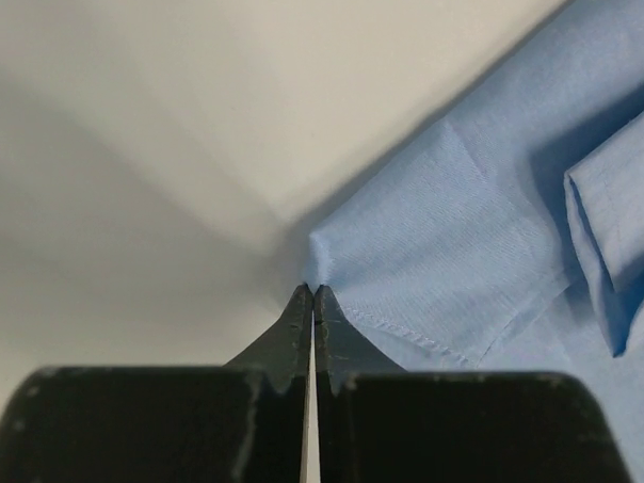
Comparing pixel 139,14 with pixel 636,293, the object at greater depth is pixel 636,293.
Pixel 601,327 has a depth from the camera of 17.5 cm.
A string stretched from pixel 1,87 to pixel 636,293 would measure 23.9 cm.
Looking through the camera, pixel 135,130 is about 12.9 cm away.
